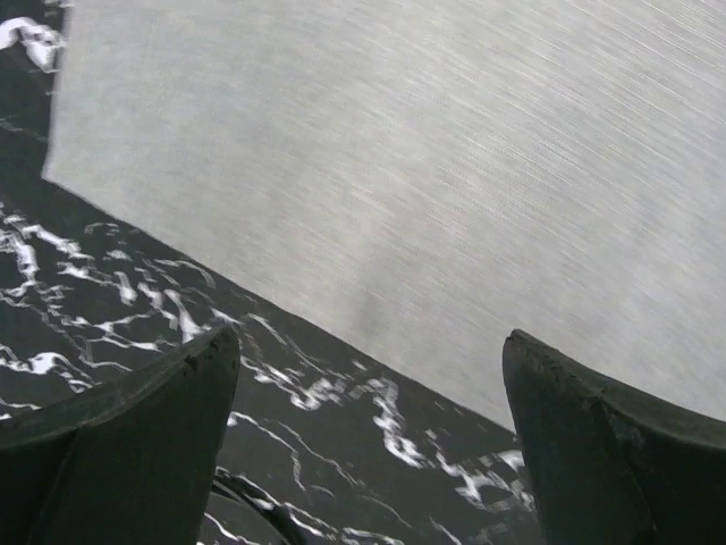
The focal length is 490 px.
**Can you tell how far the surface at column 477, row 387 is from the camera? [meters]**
0.295 meters

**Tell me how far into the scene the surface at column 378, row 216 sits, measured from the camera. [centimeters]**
27.6 centimeters

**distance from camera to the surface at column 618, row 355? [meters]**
0.269 meters

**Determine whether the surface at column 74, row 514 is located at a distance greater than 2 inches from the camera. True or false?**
true

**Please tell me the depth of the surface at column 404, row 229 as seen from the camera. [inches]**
10.8 inches

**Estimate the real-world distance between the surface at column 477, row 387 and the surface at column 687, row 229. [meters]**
0.142 meters

